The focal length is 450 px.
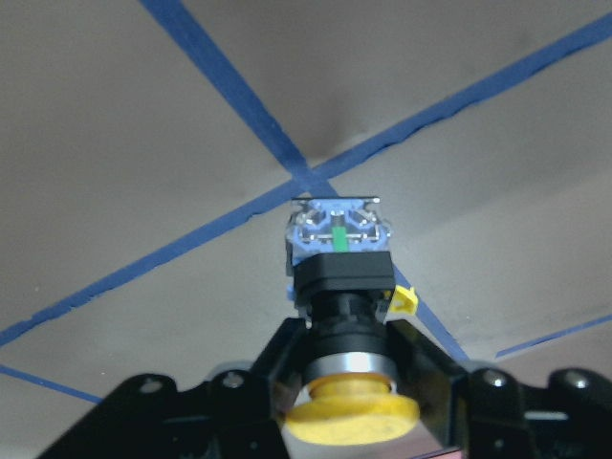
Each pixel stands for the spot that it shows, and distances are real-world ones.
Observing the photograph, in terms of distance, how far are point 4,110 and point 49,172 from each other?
0.093 feet

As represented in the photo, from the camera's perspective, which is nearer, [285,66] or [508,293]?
[285,66]

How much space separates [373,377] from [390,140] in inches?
3.40

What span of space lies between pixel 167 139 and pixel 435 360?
113 millimetres

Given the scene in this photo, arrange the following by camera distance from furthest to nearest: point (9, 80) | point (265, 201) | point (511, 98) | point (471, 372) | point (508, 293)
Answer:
point (508, 293) → point (265, 201) → point (511, 98) → point (9, 80) → point (471, 372)

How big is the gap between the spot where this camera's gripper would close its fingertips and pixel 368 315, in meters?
0.026

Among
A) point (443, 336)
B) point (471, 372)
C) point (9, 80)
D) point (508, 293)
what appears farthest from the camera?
point (443, 336)

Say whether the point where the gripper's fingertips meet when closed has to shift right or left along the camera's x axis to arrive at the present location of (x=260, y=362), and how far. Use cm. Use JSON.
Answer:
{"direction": "left", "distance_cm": 2.6}

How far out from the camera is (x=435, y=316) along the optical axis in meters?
0.288

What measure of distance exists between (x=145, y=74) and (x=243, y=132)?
1.43 inches

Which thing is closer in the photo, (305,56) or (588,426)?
(588,426)

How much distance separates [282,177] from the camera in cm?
17.6

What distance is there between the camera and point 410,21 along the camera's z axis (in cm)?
13.1

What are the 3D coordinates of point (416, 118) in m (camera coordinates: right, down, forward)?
(0.037, -0.039, 0.160)

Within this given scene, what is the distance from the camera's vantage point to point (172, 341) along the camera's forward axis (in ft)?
0.923

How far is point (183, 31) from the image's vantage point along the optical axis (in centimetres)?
12.6

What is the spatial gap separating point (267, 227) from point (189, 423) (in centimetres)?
11.0

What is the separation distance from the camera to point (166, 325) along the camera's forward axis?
0.868 ft

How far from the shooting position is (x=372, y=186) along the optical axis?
185 mm

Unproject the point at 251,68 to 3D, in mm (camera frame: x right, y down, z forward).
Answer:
(-19, -49, 138)

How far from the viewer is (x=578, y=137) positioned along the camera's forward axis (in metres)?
0.174

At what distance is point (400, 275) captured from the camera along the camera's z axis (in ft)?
0.800

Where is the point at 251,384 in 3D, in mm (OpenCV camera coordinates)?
(-15, 38, 107)

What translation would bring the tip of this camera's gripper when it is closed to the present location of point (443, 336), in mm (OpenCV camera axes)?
(79, 37, 153)

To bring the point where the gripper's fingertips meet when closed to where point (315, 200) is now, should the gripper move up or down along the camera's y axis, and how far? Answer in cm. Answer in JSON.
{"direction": "up", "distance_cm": 4.8}

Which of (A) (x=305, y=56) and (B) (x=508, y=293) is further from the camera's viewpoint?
(B) (x=508, y=293)

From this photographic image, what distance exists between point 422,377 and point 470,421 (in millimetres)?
30
